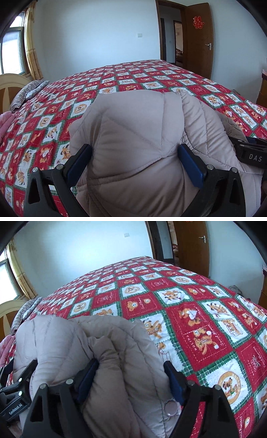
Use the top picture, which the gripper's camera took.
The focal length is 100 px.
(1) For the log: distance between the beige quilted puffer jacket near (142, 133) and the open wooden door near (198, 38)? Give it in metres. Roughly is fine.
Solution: 2.54 m
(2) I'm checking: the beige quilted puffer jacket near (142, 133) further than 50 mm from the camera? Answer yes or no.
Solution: yes
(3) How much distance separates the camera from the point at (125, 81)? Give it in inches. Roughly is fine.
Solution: 20 in
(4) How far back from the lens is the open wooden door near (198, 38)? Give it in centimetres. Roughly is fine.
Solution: 143 cm
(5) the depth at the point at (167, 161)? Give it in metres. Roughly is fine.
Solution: 0.09 m
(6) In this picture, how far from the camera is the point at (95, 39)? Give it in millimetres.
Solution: 1465 mm
